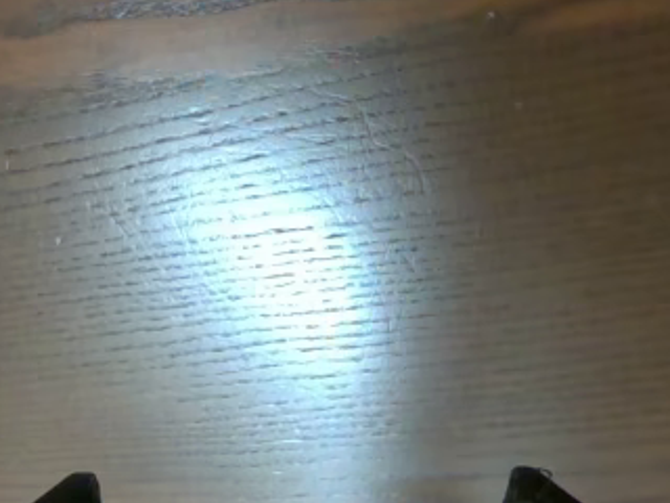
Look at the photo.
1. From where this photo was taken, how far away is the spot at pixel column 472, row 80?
6.7 inches.
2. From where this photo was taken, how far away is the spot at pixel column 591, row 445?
9.5 inches.
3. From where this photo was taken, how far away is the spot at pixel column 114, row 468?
10.1 inches.
